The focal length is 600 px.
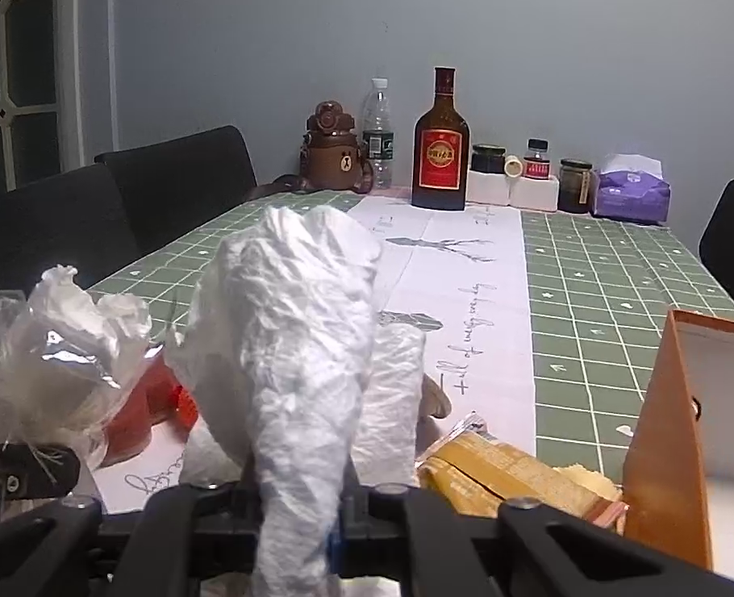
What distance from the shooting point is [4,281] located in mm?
572

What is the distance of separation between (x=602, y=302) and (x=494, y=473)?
435 millimetres

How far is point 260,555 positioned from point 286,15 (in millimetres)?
1282

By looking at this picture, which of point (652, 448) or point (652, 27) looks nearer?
point (652, 448)

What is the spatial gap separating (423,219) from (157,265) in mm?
454

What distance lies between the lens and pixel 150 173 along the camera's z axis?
0.862 m

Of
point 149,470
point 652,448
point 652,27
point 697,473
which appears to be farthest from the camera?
point 652,27

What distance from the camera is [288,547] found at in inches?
3.49

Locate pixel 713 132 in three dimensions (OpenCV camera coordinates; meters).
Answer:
(0.723, -0.342, 1.072)

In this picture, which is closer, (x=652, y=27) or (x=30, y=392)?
(x=30, y=392)

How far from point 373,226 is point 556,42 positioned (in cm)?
56.3

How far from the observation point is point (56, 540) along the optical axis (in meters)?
0.070

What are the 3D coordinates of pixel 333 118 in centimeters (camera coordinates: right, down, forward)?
(-6.2, -35.4, 116.0)

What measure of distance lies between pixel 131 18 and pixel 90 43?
0.135 m

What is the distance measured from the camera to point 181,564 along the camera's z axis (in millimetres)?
67

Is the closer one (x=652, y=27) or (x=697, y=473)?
(x=697, y=473)

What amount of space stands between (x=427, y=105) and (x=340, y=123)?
18.4 centimetres

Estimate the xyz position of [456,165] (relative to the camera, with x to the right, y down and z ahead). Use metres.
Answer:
(0.162, -0.235, 1.052)

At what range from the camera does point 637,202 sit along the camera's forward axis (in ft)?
3.508

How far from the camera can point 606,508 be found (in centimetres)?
30.2

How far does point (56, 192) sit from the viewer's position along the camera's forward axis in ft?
2.205

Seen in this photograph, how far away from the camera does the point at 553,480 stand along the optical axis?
1.042 feet

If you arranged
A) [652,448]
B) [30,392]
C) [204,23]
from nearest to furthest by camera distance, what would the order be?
[30,392]
[652,448]
[204,23]
